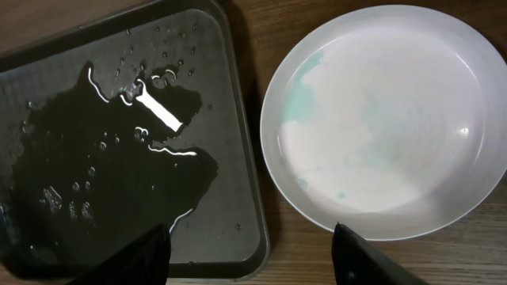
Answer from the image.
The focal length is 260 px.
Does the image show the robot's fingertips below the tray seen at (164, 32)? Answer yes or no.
Yes.
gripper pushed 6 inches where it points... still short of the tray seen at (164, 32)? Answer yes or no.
Yes
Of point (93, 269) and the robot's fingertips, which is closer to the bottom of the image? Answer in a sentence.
Point (93, 269) is nearer the bottom of the image than the robot's fingertips.
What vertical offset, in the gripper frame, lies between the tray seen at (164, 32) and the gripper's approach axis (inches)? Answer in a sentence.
In tool coordinates, the vertical delta from the gripper's pointing axis to the tray seen at (164, 32) is 2.5 inches up.
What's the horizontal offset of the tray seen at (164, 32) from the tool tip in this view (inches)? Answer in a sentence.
Seen from the wrist camera, the tray seen at (164, 32) is offset from the fingertips by 3.7 inches to the left.
